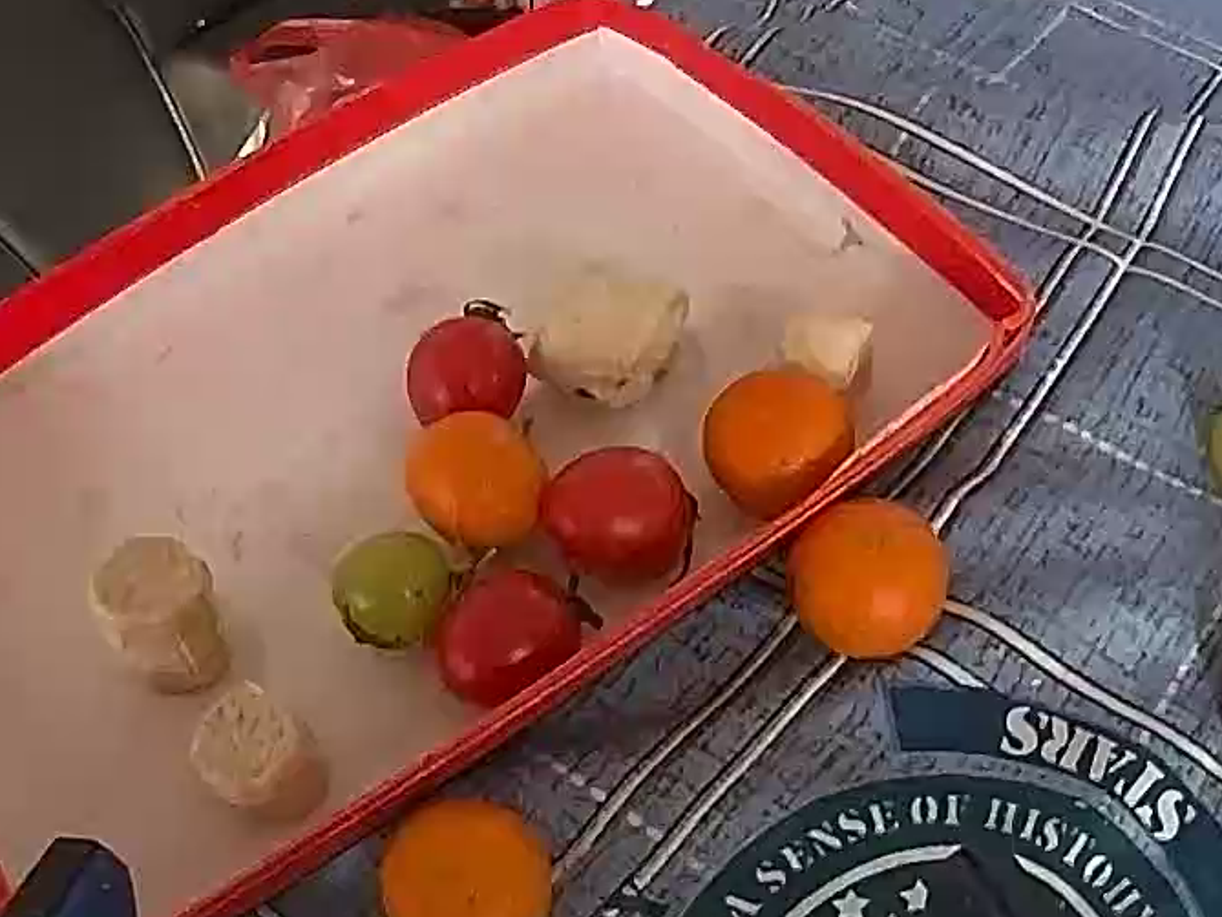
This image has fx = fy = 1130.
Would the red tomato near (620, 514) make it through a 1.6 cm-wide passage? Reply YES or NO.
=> NO
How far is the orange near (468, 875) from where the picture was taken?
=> Approximately 21.8 cm.
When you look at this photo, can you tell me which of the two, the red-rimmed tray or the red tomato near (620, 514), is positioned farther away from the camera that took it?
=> It's the red-rimmed tray.
